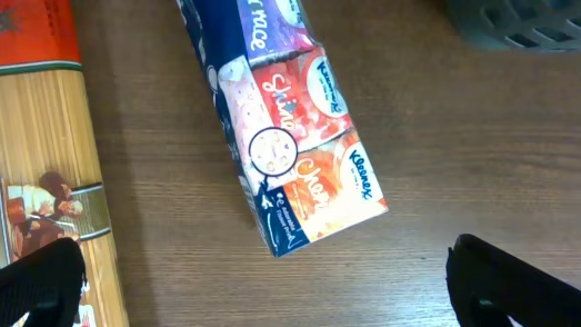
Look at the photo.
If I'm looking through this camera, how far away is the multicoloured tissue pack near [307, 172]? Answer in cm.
20.0cm
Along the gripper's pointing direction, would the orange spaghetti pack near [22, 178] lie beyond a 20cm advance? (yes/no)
no
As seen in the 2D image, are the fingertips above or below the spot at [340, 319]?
above
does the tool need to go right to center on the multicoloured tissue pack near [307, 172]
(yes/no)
yes
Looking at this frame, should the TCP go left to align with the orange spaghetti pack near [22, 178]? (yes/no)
yes
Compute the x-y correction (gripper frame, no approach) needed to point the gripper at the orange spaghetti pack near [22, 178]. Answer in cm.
left 14.5cm / down 4.4cm
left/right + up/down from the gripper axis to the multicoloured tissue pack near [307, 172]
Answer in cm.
right 1.9cm / down 3.7cm
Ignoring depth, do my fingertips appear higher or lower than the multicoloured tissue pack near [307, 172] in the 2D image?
lower
